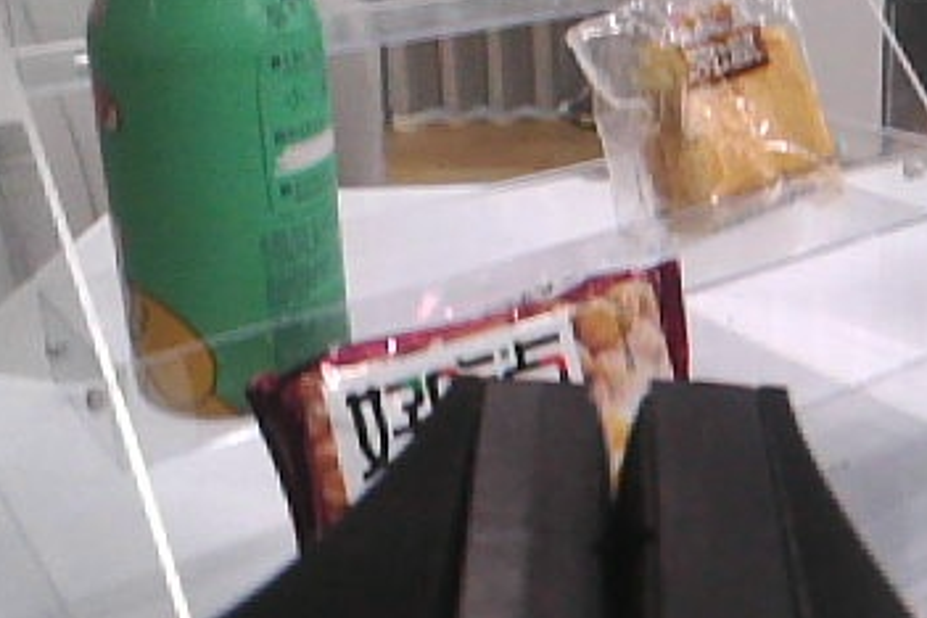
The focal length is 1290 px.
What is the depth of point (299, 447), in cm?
34.7
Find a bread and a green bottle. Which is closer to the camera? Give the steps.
Bread: at (730, 104), depth ≈ 50.8 cm
Green bottle: at (215, 54), depth ≈ 35.2 cm
Comparison: 35.2 < 50.8
Answer: green bottle
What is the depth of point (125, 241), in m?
0.38
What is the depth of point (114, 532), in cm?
51.3
